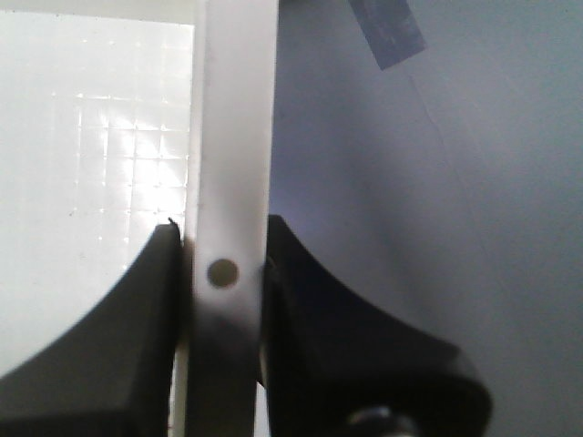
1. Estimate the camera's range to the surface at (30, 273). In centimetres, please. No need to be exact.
32
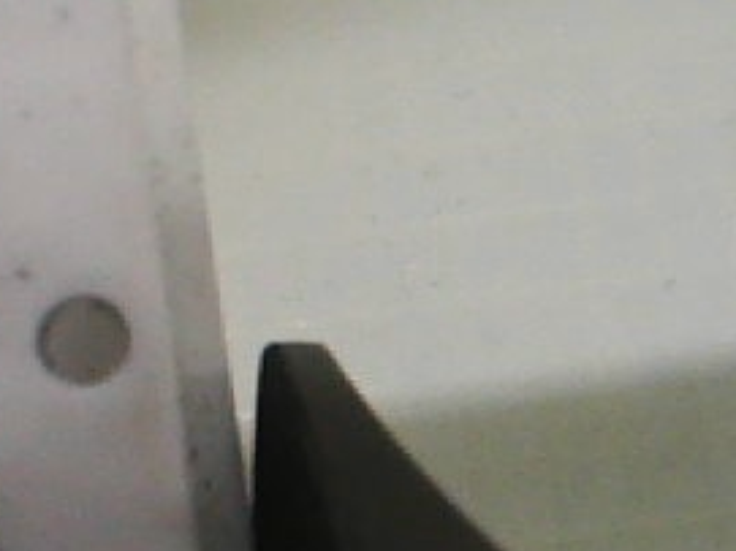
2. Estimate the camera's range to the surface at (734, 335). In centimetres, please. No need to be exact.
34
